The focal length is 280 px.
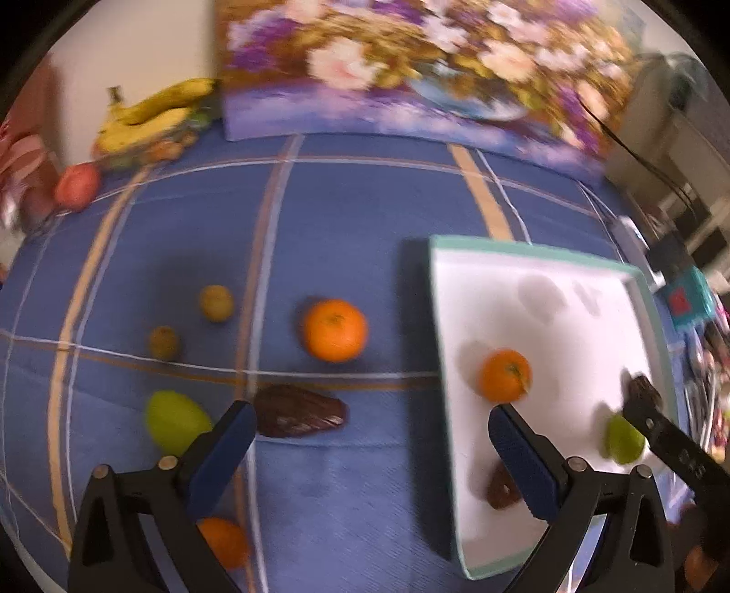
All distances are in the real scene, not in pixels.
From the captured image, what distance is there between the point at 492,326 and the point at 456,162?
212mm

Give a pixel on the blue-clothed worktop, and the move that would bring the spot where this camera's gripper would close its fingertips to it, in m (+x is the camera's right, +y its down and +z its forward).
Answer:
(347,218), offset (-0.018, -0.121, 0.098)

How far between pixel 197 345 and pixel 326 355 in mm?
99

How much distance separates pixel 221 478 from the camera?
69 millimetres

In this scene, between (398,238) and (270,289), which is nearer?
(270,289)

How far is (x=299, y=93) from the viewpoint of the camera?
245 mm

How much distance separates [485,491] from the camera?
149 mm

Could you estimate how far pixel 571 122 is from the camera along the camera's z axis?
24.9 cm

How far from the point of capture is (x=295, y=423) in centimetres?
13.9

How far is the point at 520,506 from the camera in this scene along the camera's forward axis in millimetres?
144

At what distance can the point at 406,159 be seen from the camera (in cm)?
27.6

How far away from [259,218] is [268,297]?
0.081 metres

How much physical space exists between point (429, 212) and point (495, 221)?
6.8 cm

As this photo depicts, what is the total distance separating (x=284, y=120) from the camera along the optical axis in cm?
27.2

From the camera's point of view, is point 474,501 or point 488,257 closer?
point 474,501

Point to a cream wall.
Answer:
[137, 55]

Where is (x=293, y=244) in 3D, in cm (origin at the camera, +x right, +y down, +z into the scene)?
(-6.0, -6.0, 21.3)

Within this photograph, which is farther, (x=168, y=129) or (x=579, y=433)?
(x=168, y=129)

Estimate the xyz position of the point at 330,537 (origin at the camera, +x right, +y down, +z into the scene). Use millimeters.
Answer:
(-23, 132, 133)

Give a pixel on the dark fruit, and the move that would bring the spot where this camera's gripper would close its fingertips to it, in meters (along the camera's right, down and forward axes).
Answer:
[296,411], offset (-0.038, 0.014, 0.011)
